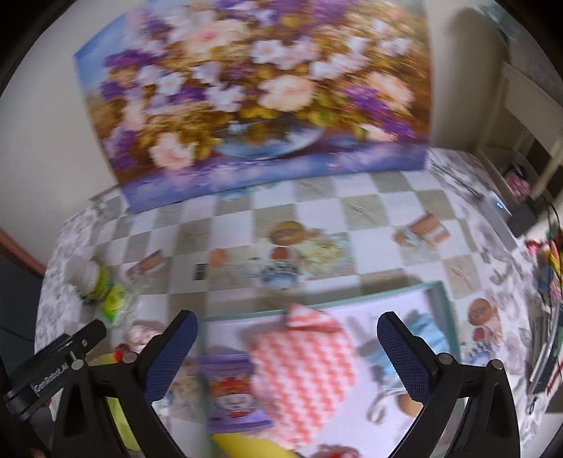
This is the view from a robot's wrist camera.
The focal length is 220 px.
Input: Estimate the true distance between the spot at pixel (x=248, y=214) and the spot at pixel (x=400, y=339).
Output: 11in.
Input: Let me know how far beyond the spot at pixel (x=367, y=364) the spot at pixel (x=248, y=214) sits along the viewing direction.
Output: 5in.
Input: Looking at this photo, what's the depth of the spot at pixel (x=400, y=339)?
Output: 3in.
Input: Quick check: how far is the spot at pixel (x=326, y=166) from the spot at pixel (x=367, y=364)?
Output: 12in.
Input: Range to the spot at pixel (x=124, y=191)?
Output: 13in.
